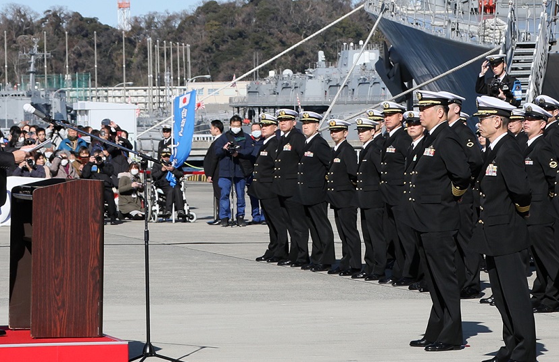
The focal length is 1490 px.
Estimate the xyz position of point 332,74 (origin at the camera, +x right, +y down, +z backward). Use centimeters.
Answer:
(220, -442, -6216)

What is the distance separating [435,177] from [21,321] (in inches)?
106

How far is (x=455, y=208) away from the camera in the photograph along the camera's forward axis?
9394mm

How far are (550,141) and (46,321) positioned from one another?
5389 millimetres

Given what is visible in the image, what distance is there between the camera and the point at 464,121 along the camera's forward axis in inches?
371

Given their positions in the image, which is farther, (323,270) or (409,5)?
(409,5)

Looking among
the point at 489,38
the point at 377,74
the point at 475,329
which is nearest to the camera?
the point at 475,329

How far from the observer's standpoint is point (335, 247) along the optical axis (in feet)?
61.0

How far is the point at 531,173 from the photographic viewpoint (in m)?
9.96

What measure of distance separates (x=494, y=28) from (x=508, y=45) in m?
9.61

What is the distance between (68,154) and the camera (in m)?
22.3

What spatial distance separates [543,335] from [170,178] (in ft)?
45.4

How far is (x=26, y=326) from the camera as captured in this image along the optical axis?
8900mm

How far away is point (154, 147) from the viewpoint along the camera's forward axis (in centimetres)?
4799

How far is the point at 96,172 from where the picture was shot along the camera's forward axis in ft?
76.8

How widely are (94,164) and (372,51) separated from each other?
3925 centimetres

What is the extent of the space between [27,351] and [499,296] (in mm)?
2778

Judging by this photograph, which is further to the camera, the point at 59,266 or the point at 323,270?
the point at 323,270

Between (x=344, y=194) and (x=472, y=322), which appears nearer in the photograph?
(x=472, y=322)

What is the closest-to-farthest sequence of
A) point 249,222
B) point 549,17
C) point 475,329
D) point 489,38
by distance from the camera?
point 475,329, point 249,222, point 549,17, point 489,38

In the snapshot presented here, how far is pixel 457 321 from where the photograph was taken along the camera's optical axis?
31.4 feet

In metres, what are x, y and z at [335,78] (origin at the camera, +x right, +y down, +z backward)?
(2.30, -4.22, -61.28)

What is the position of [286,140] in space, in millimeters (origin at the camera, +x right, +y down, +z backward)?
(83, -445, -16406)
